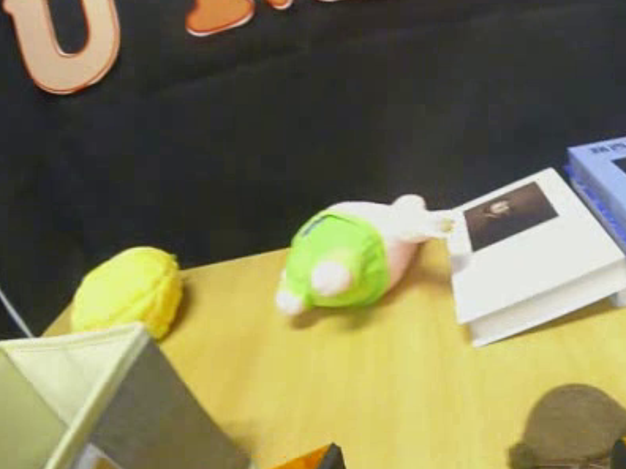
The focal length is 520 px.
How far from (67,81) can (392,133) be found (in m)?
0.647

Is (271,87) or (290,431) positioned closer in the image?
(290,431)

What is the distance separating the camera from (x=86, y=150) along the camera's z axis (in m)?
0.947

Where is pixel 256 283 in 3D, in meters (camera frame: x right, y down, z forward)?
(-0.084, 0.080, 0.757)

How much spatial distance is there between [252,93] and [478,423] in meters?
0.676

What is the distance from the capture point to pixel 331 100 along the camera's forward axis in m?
0.807

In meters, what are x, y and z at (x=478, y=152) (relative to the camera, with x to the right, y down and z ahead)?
(0.260, -0.154, 0.792)

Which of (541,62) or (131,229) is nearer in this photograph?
(541,62)

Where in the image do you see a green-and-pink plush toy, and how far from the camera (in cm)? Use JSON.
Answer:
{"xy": [345, 258], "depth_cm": 52.2}

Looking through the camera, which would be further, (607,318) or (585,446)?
(607,318)

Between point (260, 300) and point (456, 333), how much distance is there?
0.982 ft

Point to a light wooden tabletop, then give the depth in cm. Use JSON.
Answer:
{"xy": [432, 408], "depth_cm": 40.1}

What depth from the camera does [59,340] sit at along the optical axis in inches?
14.76

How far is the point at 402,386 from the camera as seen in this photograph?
1.447 feet

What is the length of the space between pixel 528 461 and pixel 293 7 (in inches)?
30.30

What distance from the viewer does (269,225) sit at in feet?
3.046

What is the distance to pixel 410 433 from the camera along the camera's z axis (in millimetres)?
382

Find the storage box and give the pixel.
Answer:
[60, 447]

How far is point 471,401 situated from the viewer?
389 mm

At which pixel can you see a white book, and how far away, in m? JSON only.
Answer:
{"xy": [543, 258], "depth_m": 0.455}

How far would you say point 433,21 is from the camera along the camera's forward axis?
0.715 metres
